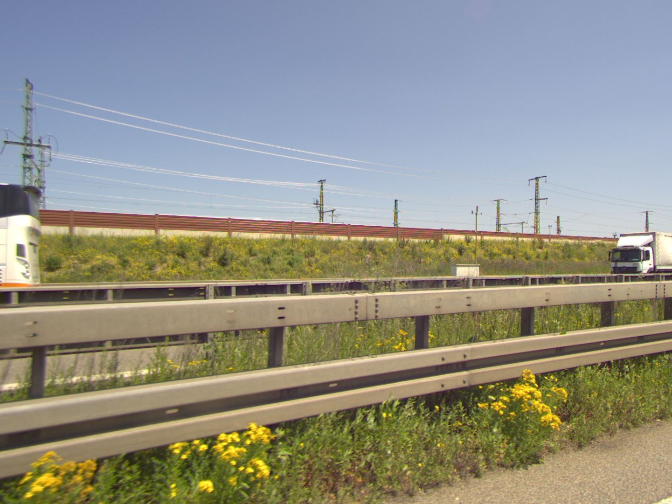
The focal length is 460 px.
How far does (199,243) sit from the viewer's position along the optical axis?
104 feet

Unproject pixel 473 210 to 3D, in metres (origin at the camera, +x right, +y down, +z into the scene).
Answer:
(9.83, -2.88, 32.19)

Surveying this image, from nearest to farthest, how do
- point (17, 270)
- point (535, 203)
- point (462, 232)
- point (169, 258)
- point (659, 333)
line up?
1. point (659, 333)
2. point (17, 270)
3. point (169, 258)
4. point (462, 232)
5. point (535, 203)

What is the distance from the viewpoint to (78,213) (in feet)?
42.2

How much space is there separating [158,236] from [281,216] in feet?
31.0

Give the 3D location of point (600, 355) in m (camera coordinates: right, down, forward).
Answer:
(2.57, 0.96, 4.27)

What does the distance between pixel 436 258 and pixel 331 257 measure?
8177 mm

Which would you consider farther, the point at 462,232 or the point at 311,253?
the point at 462,232

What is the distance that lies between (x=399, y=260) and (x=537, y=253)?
17.1 meters

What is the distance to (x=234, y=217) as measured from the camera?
35.5m

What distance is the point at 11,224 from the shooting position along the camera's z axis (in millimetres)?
12132

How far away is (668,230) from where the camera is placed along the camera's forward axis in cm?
3139

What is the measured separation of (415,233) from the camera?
42.5 metres

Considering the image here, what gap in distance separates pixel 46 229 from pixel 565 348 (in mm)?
12700

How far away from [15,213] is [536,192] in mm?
65586

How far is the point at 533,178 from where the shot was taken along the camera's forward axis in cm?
6571

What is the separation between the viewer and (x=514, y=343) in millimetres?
3760

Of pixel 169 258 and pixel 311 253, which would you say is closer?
pixel 169 258

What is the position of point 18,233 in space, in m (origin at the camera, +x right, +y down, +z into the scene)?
(-7.89, -0.44, 12.15)

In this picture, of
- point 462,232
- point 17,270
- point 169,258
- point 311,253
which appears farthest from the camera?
point 462,232

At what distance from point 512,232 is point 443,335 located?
42.9m

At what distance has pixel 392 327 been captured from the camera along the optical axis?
4625mm
